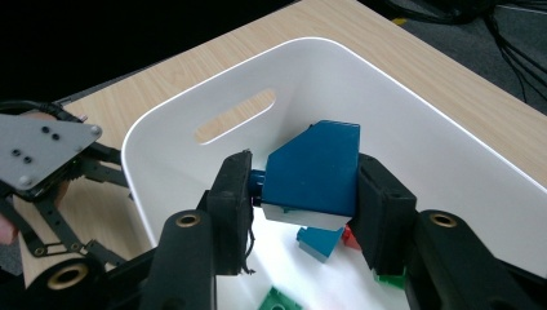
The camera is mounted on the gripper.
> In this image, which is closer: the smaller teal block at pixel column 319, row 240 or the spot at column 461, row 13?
The smaller teal block at pixel column 319, row 240
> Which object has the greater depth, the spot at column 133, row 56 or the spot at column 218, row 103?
The spot at column 133, row 56
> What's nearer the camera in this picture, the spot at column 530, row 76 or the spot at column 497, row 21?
The spot at column 530, row 76
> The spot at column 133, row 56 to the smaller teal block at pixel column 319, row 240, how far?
69.5 cm
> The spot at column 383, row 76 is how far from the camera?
19.9 cm
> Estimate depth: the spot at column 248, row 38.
47.0 cm
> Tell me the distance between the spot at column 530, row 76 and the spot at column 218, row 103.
150.0 cm
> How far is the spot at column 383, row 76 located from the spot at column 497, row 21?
169.5 cm
